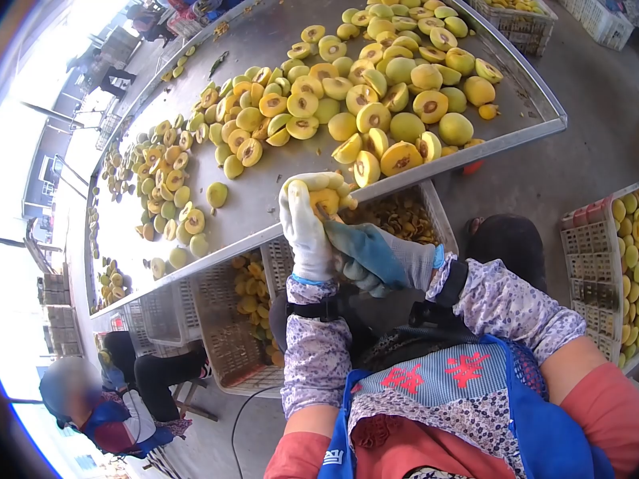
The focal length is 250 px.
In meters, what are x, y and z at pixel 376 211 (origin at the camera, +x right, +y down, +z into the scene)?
(0.170, -0.084, 0.720)

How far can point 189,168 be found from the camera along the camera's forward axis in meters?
0.62

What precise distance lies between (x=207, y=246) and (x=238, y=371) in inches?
20.06

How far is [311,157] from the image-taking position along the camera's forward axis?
1.530 ft

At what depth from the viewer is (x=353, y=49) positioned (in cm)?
44.9

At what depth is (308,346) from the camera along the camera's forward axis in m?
0.31

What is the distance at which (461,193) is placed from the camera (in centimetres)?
65.8

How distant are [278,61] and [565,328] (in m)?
0.82

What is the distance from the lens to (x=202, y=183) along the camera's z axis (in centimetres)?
57.5

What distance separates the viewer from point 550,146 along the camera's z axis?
18.68 inches

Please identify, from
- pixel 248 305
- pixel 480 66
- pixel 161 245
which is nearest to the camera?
pixel 480 66

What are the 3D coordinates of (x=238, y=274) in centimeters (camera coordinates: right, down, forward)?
(-30.2, 13.1, 87.4)

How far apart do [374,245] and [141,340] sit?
4.916 feet

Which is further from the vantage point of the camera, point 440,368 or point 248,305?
point 248,305

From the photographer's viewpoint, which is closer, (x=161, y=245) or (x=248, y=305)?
(x=161, y=245)

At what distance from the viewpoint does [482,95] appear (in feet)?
1.00

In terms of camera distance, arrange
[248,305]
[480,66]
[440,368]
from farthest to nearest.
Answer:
[248,305] > [480,66] > [440,368]

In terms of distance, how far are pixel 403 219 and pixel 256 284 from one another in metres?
0.55

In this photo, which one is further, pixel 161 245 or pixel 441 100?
pixel 161 245

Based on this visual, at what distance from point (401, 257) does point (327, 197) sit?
0.12m

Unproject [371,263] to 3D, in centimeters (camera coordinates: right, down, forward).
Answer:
(5.9, 2.7, 27.8)

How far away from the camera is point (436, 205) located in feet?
1.54

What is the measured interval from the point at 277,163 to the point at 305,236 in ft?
0.86
